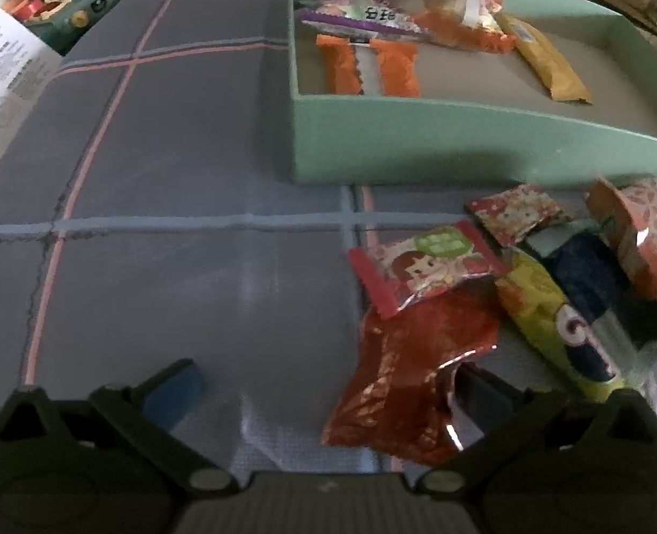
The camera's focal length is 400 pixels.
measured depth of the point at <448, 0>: 24 cm
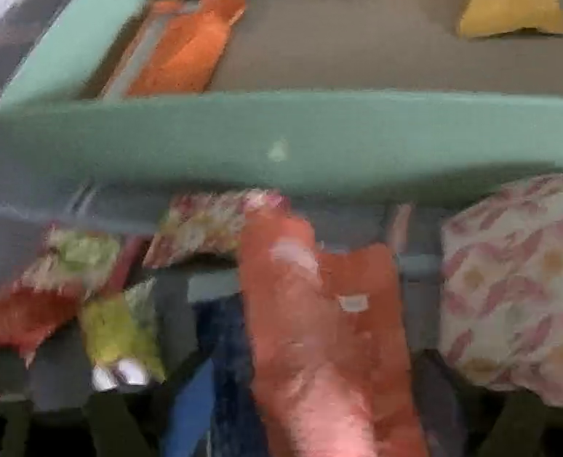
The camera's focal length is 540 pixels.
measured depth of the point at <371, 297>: 16 cm
